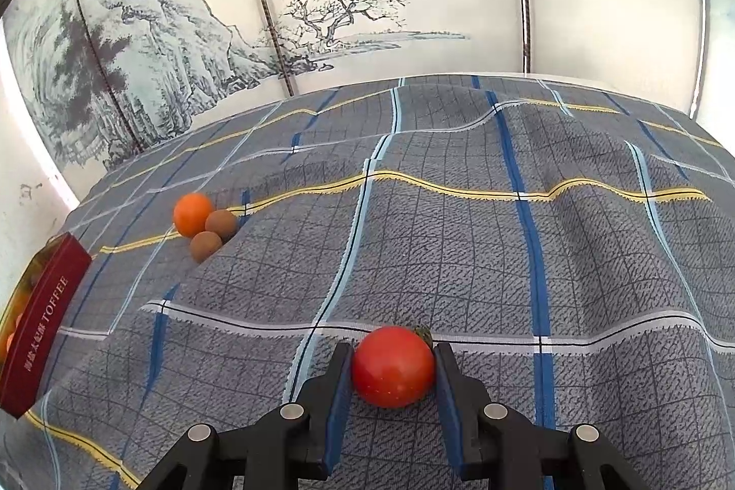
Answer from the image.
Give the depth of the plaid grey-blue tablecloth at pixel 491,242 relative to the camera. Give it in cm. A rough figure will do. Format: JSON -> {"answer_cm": 17}
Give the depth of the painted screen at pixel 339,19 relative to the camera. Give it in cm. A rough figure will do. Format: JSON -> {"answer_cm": 45}
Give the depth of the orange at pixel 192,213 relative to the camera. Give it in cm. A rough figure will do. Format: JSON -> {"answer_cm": 20}
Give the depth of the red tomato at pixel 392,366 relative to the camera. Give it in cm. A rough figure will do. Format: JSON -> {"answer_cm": 10}
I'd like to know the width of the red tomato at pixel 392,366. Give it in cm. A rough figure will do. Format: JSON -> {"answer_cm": 3}
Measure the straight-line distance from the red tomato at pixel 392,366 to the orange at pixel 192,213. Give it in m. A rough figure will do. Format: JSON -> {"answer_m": 0.20}
